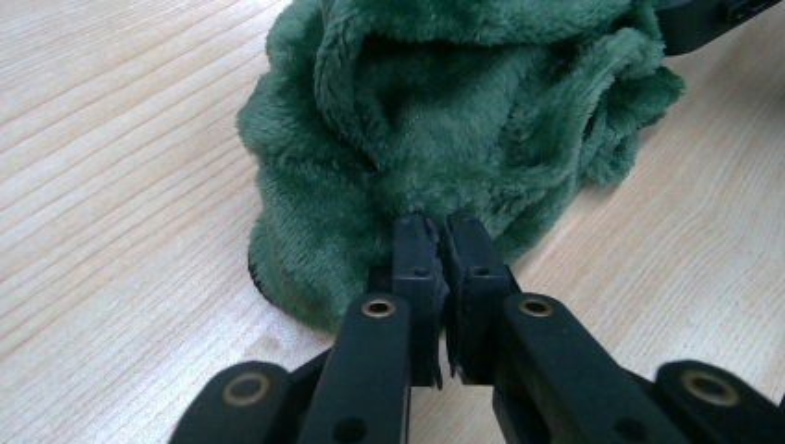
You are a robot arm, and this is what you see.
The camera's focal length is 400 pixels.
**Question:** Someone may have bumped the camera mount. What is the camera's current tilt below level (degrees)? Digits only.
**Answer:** 67

